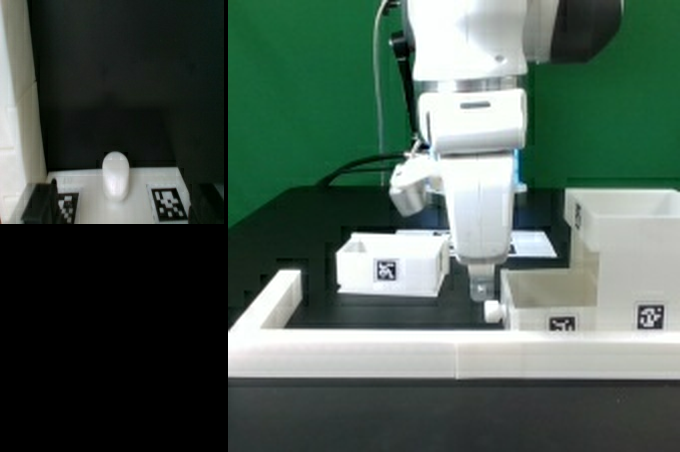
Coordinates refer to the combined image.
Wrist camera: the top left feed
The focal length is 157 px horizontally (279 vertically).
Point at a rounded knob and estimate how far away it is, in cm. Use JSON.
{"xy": [116, 175], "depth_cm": 10.7}
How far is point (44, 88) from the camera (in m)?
0.123
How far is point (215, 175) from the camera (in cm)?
14.6
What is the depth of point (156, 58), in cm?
12.1
